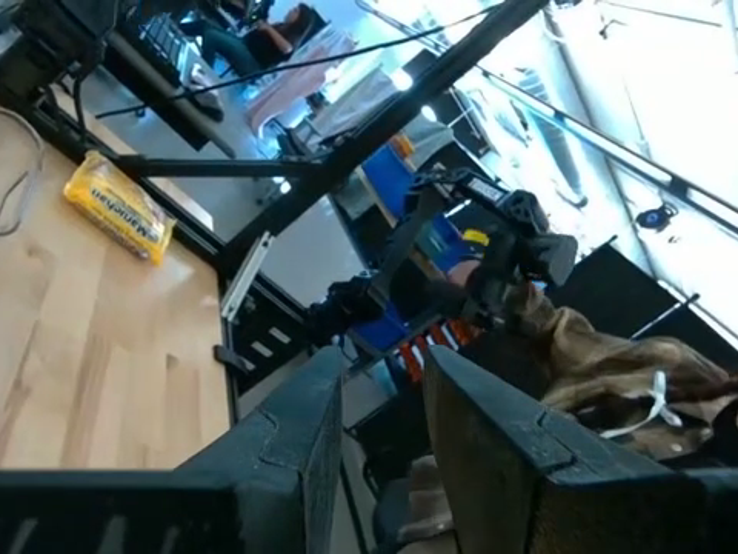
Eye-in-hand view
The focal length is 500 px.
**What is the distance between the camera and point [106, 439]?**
Roughly 39.6 cm.

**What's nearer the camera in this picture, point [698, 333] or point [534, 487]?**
Point [534, 487].

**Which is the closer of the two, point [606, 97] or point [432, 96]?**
Should be point [432, 96].

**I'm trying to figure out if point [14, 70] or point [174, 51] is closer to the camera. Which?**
Point [14, 70], it seems.

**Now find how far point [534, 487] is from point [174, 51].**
123.8 cm or so.

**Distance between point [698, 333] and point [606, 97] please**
That's roughly 356.0 cm.

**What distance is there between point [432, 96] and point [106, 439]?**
Roughly 58.1 cm in a straight line.

